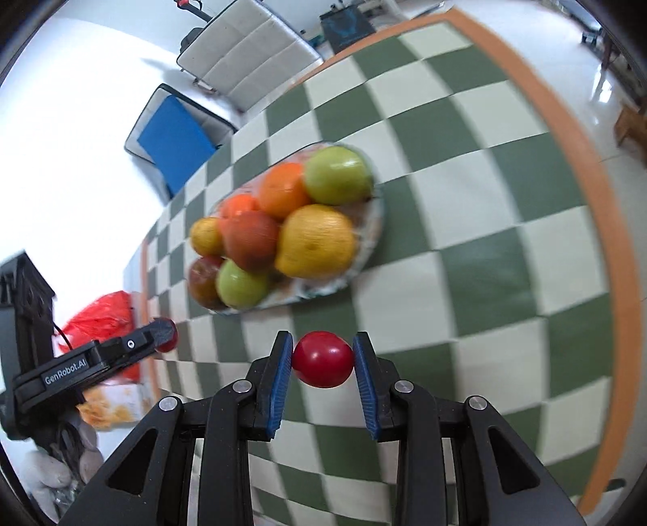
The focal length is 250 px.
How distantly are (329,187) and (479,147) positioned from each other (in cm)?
14.9

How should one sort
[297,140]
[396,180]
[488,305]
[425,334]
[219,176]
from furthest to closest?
[219,176]
[297,140]
[396,180]
[425,334]
[488,305]

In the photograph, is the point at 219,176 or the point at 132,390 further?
the point at 132,390

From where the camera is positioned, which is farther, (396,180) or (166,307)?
(166,307)

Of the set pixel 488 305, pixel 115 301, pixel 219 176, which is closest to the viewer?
pixel 488 305

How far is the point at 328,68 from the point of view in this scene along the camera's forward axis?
0.890 ft

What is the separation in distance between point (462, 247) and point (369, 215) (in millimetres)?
84

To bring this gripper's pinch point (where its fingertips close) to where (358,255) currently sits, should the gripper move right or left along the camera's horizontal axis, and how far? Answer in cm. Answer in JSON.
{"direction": "right", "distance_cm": 3.0}

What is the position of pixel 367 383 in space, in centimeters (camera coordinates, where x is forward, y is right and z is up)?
(8.0, 1.6, -3.8)

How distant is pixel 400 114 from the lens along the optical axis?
0.216m

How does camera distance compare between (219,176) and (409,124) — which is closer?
(409,124)

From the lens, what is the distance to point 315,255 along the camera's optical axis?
191 millimetres

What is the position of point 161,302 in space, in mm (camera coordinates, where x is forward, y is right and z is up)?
(488, -370, -65)

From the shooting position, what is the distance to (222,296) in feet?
0.821

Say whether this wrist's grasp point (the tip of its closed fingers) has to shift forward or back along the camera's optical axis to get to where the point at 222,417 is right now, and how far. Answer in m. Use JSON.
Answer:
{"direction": "back", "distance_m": 0.071}

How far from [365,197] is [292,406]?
24.3 centimetres

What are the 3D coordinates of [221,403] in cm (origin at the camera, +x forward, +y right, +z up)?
(6.5, -3.1, -3.9)

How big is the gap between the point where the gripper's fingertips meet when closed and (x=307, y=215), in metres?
0.105

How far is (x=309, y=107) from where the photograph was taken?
28.4 cm

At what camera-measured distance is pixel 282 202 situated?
0.737ft

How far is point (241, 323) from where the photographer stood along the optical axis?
1.055ft

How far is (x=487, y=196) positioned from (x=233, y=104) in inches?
41.27

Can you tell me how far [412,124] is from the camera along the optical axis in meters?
0.210

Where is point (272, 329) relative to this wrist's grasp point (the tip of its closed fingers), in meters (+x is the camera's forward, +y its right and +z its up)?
(0.162, -0.060, -0.030)

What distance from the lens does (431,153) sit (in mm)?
200

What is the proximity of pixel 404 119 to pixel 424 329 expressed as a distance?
21.1cm

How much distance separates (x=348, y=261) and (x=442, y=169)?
0.124 meters
